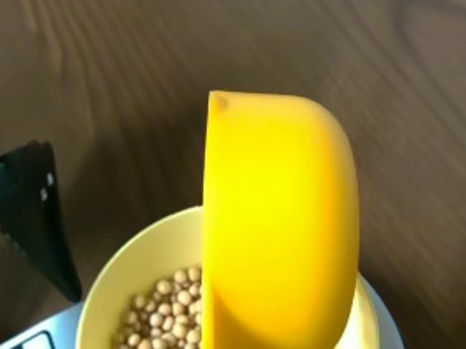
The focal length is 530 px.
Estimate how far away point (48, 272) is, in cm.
24.5
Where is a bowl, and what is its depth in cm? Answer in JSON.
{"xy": [163, 248], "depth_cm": 24.0}
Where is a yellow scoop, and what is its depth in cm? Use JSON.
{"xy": [281, 192], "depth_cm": 9.3}
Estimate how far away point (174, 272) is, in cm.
24.9
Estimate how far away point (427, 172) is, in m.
0.321
